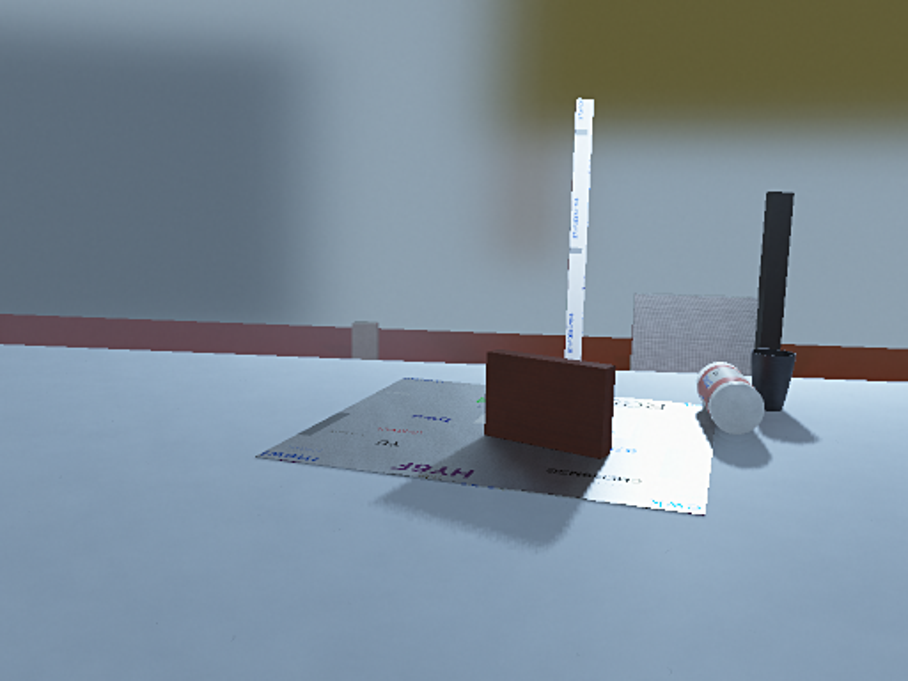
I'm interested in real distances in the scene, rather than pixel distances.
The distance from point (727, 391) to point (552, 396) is 22.2 cm.
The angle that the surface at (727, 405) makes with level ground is 90 degrees.
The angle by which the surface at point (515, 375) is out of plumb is 0 degrees.
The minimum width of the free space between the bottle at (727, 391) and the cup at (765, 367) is 1.6 cm.
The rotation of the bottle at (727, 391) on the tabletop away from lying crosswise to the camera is 82 degrees.
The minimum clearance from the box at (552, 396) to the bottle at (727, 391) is 15.8 cm.
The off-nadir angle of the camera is 80 degrees.
